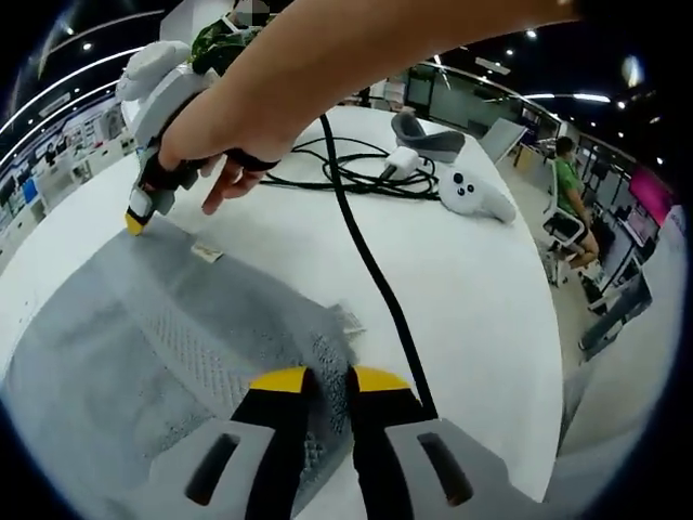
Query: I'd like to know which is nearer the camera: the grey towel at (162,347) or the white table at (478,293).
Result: the grey towel
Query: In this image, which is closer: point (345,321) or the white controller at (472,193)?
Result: point (345,321)
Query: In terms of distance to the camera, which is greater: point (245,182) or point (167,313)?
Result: point (245,182)
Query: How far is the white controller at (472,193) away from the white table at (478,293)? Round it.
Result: 6 inches
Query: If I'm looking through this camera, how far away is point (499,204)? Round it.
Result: 10 inches
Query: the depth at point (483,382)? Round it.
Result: 5 inches
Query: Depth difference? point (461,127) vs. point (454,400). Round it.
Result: 172 inches
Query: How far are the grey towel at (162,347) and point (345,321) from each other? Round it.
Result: 5 inches
